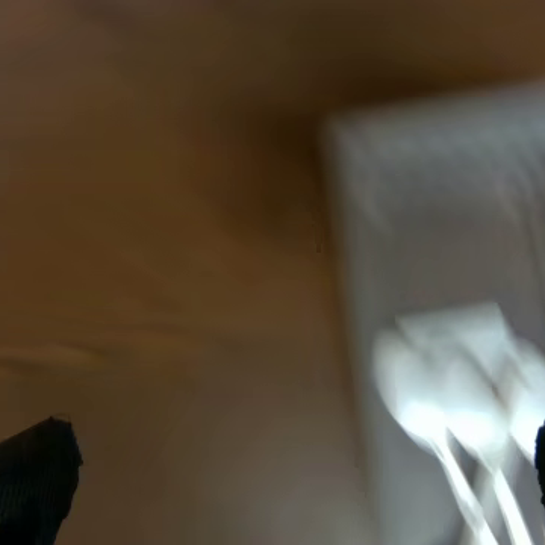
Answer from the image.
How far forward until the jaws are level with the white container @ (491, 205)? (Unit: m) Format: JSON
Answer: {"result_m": 0.219}
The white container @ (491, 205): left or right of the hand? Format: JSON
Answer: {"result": "right"}
